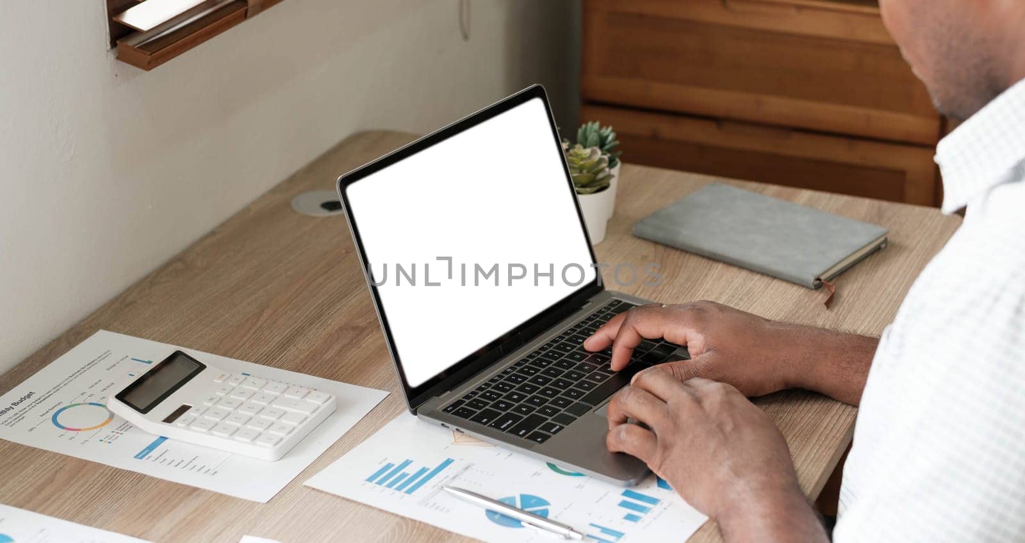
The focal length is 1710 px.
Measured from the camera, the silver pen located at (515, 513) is 123 centimeters away.
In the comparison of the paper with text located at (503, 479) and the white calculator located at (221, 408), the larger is the paper with text.
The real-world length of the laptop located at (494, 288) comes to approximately 31 centimeters.
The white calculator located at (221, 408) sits 135 centimeters from the camera.
